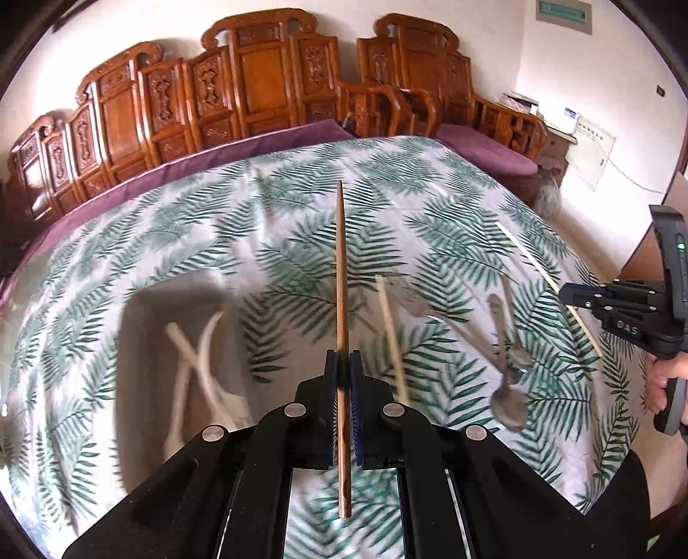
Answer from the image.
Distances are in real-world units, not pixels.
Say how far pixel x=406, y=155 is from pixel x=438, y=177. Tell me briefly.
Straight line: 0.113 metres.

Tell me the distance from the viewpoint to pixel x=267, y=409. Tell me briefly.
Roughly 0.199 metres from the viewpoint.

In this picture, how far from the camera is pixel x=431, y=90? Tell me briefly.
I'd estimate 1.044 metres.

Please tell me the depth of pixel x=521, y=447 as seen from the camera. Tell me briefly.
Pixel x=521, y=447 sits about 0.168 metres away.

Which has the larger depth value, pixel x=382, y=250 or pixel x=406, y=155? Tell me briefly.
The farther one is pixel x=406, y=155.

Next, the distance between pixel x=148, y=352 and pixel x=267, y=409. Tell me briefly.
0.146 metres or so.

